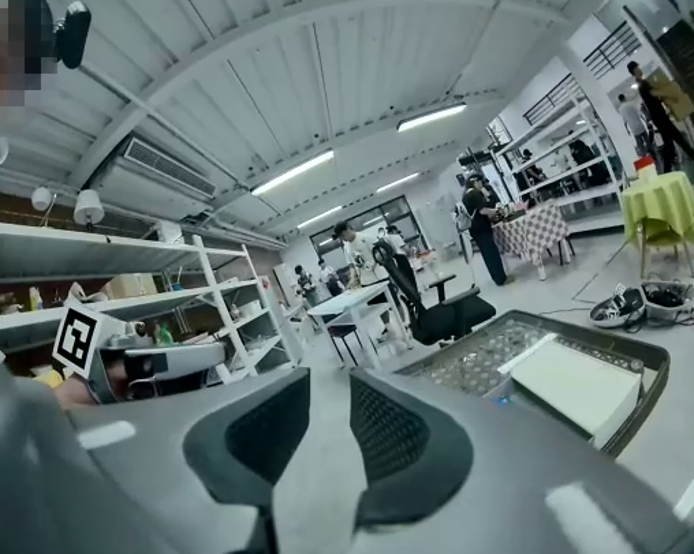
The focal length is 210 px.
How far is the spot at (508, 299) from where the picture was taken? Round it.
Answer:
7 ft
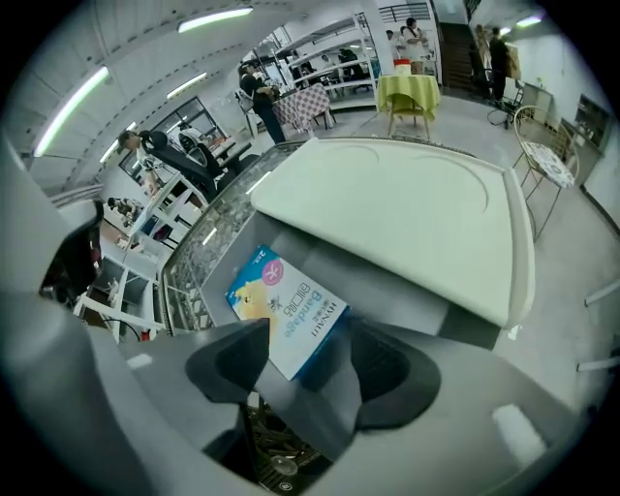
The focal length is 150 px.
How far is the spot at (324, 133) from where the picture was taken? Round it.
Answer:
7 ft
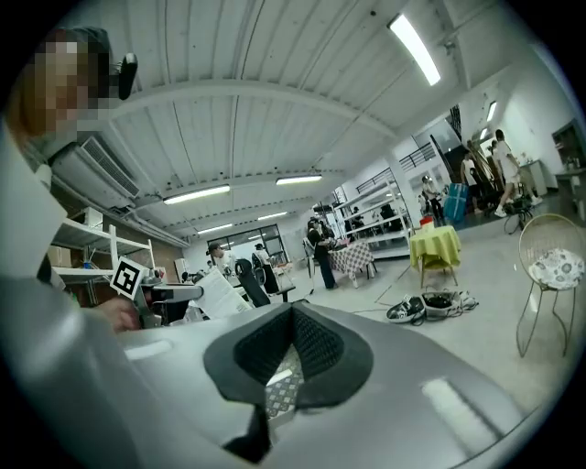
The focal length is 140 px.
How far is the spot at (233, 219) from where the picture was taken? Round it.
Answer:
14 ft
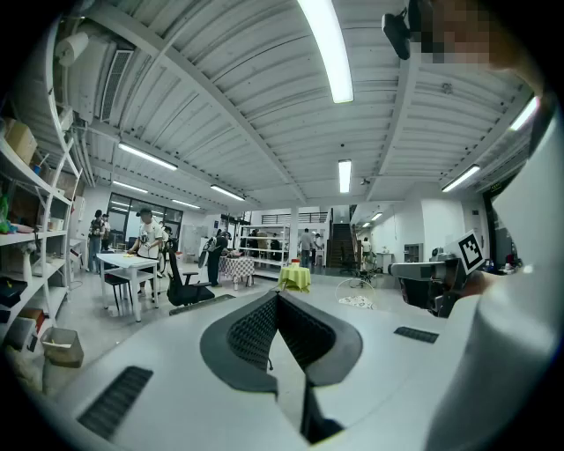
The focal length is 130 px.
How far is the spot at (269, 192) from where the picture was taken? Round it.
Answer:
14 ft
